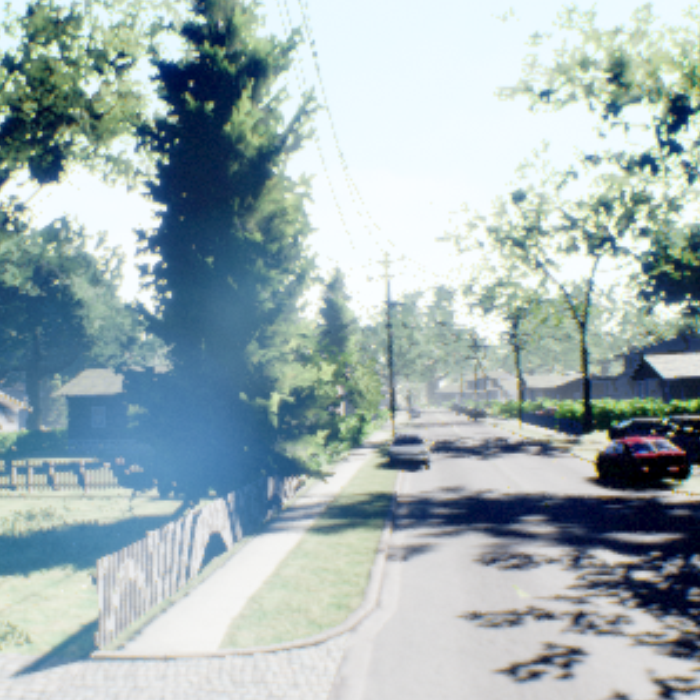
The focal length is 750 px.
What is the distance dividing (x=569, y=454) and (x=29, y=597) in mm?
35698

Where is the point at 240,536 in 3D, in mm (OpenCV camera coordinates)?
(-2790, 4676, 18431)

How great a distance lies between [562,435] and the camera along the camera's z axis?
202 ft

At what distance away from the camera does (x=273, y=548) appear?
1705 cm

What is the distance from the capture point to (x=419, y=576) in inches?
584

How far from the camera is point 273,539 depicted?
59.8 ft

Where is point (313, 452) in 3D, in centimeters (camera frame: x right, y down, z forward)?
(-111, 283, 2067)

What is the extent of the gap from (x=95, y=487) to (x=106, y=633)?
65.6 ft

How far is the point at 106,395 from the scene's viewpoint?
54.9 m

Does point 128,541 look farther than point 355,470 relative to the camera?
No

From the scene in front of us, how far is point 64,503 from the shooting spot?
25.9 metres

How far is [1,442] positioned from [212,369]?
39865mm

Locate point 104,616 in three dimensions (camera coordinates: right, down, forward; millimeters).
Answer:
(-3492, 3793, 10129)

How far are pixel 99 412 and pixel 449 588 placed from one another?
171ft

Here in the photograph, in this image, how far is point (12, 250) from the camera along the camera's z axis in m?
63.5

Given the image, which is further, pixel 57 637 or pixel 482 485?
pixel 482 485

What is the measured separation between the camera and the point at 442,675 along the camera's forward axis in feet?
31.0

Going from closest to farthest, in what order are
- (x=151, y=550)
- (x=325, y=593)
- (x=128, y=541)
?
1. (x=151, y=550)
2. (x=325, y=593)
3. (x=128, y=541)

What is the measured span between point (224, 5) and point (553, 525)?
56.9 feet

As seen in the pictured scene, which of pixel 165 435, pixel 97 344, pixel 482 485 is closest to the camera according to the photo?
pixel 165 435

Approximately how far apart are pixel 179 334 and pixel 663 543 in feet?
42.7

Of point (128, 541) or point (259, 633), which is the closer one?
point (259, 633)

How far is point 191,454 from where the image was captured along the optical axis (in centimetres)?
1891
